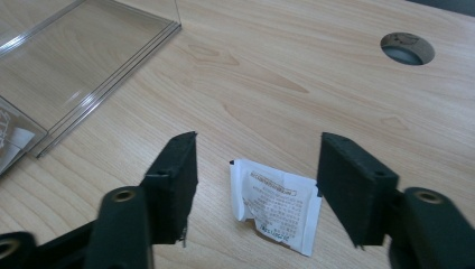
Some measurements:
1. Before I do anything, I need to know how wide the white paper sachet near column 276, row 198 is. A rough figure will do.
Approximately 59 millimeters
